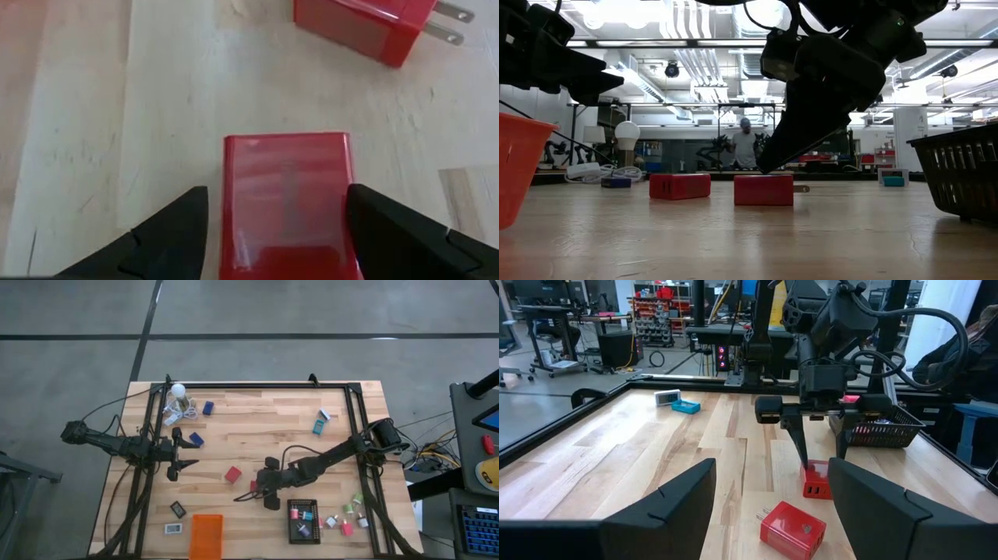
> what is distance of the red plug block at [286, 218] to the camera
The depth is 12.0 centimeters.
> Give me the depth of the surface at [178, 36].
It's 17.7 centimeters away.
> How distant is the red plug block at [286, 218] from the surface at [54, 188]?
Just about 10.2 centimeters.
